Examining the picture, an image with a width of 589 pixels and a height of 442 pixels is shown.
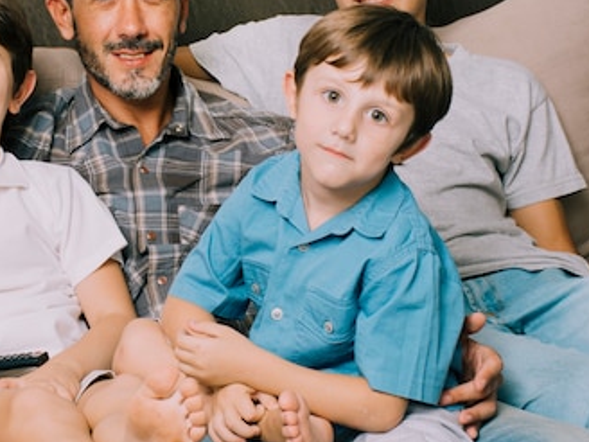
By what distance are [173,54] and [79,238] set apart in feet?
1.10

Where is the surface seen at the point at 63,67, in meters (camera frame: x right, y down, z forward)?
(-0.34, -0.23, 1.80)

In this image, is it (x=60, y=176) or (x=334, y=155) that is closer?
(x=334, y=155)

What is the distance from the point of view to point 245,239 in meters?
1.41

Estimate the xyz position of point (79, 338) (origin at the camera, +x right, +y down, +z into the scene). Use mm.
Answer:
(-272, 149, 1543)

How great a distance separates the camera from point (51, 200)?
62.8 inches

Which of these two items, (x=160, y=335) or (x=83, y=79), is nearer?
(x=160, y=335)

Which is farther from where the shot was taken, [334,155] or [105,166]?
[105,166]

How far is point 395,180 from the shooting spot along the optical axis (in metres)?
1.37

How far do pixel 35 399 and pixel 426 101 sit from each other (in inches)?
20.4

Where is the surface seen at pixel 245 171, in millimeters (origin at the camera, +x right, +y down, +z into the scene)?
(-70, -70, 1745)

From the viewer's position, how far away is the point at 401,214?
1323 mm

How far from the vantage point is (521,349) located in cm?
154

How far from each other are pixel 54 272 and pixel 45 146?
0.72ft

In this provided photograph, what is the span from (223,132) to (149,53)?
162 millimetres

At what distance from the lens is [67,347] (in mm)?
1497

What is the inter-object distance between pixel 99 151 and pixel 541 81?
77 centimetres

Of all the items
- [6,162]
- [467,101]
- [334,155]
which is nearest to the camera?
[334,155]

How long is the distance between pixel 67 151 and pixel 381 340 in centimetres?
65

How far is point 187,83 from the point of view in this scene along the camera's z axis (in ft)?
6.01

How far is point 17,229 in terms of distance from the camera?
1547 millimetres

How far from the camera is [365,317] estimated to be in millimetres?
1296

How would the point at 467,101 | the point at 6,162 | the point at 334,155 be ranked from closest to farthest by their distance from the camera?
the point at 334,155
the point at 6,162
the point at 467,101
